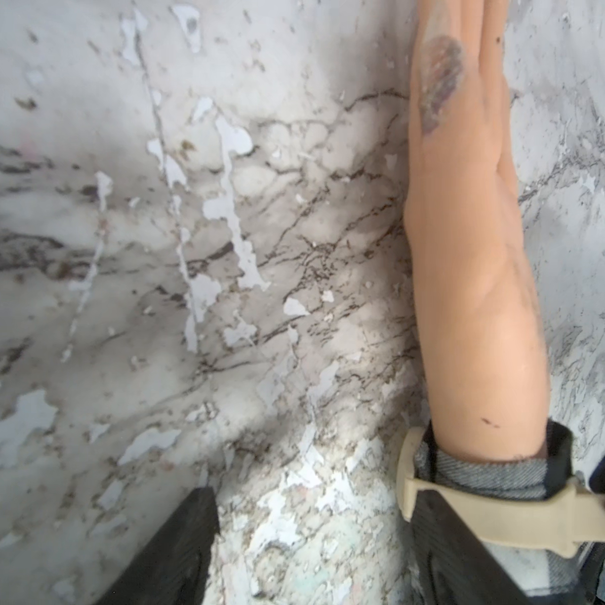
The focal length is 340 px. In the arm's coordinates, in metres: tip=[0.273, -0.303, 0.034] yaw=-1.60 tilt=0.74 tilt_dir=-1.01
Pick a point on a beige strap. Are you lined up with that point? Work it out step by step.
Beige strap: at (555, 524)
Spot straight below the gripper: (273, 470)
Offset right in the picture ≈ 0.069 m
Offset up in the picture ≈ -0.015 m
Picture right, in the arm's axes = (cos(yaw), sin(yaw)) = (cos(-1.60), sin(-1.60)) = (-0.029, -1.000)
Picture up, in the arm's axes = (-sin(yaw), cos(yaw)) = (1.000, -0.029)
Move = offset right * picture right + offset up * picture up = 0.069 * (-0.029, -1.000) + (-0.015) * (1.000, -0.029) = (-0.017, -0.069) m
Goal = tip + move = (0.273, -0.303) + (-0.017, -0.069) = (0.256, -0.372) m
Length of the move = sqrt((-0.017)^2 + (-0.069)^2) = 0.071 m
Lined up (within 0.02 m)? 0.071 >= 0.02, so no
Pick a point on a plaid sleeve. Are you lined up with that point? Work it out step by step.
Plaid sleeve: at (541, 572)
Spot straight below the gripper: (273, 470)
Offset right in the picture ≈ 0.070 m
Offset up in the picture ≈ -0.033 m
Picture right, in the arm's axes = (cos(yaw), sin(yaw)) = (cos(-1.60), sin(-1.60)) = (-0.029, -1.000)
Picture up, in the arm's axes = (-sin(yaw), cos(yaw)) = (1.000, -0.029)
Move = offset right * picture right + offset up * picture up = 0.070 * (-0.029, -1.000) + (-0.033) * (1.000, -0.029) = (-0.035, -0.069) m
Goal = tip + move = (0.273, -0.303) + (-0.035, -0.069) = (0.238, -0.372) m
Length of the move = sqrt((-0.035)^2 + (-0.069)^2) = 0.077 m
Lined up (within 0.02 m)? 0.077 >= 0.02, so no
